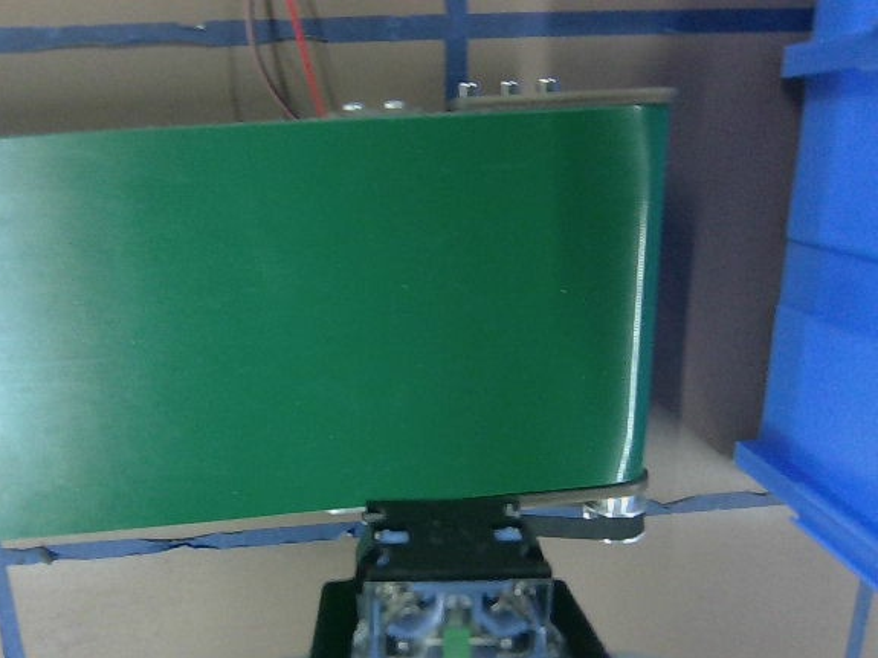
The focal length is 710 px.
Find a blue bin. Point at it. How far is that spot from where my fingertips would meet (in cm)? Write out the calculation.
Where the fingertips would meet: pixel (444, 622), depth ≈ 16.0 cm
Blue bin: pixel (814, 451), depth ≈ 32.4 cm
Ahead = object depth − fingertip depth = 32.4 − 16.0 = 16.4 cm
Right of the fingertips ≈ 18.1 cm
Down from the fingertips ≈ -1.9 cm
Distance = √(ahead² + right² + down²) = √(16.4² + 18.1² + (-1.9)²) = 24.5 cm
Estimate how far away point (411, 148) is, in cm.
25.1
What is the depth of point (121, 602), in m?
0.372
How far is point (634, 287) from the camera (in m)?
0.274
